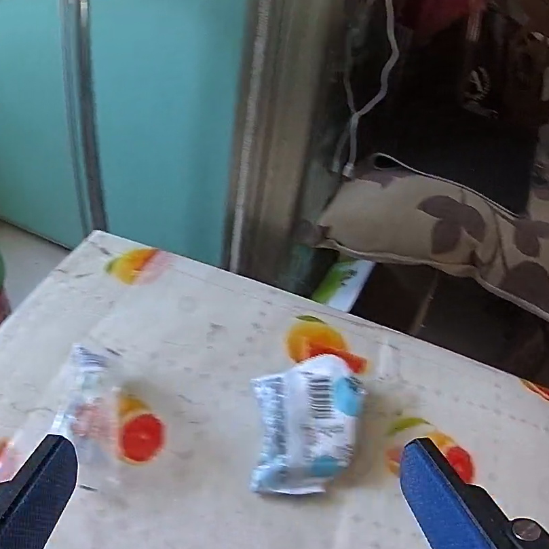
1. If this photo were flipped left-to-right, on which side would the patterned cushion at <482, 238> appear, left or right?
Left
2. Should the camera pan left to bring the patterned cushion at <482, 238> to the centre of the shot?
No
